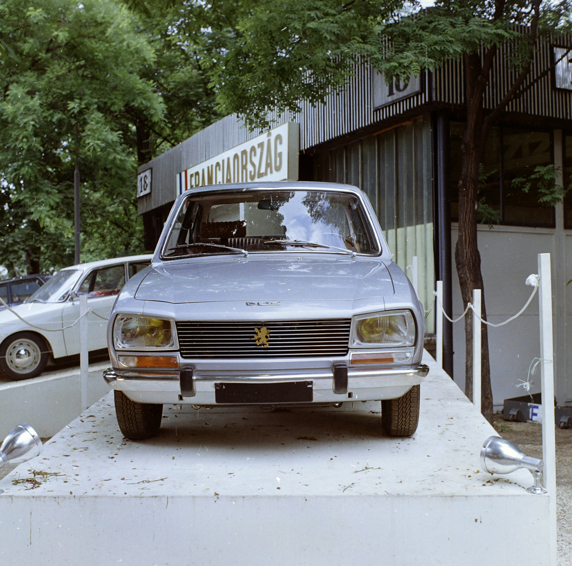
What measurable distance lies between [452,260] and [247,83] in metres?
4.52

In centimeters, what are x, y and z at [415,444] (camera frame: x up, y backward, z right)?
(-87, -337, 69)

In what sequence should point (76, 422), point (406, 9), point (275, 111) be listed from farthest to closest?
point (275, 111), point (406, 9), point (76, 422)

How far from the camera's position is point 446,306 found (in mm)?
10438

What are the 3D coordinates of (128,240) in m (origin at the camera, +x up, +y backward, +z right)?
(1.95, -28.77, -7.19)

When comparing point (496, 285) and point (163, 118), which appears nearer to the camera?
point (496, 285)

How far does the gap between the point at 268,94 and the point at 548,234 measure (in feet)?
21.3

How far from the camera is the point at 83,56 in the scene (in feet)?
60.8

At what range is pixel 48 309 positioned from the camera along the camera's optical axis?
9.46 metres

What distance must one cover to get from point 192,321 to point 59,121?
55.7 ft

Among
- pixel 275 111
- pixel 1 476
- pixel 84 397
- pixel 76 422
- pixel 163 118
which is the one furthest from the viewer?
pixel 163 118

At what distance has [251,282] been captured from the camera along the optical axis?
11.3 ft

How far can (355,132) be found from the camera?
466 inches

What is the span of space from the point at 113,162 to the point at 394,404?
17.3m

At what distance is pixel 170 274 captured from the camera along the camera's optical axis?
3.79m

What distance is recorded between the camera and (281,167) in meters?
13.2

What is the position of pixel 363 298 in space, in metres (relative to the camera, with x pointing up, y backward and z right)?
(-0.08, -3.24, 0.40)

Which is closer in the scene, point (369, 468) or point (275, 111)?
point (369, 468)

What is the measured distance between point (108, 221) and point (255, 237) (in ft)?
83.5

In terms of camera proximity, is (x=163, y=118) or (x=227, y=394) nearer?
(x=227, y=394)

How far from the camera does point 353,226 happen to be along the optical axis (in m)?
4.51

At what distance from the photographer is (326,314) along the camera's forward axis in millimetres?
3141

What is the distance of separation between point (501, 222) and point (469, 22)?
448 cm
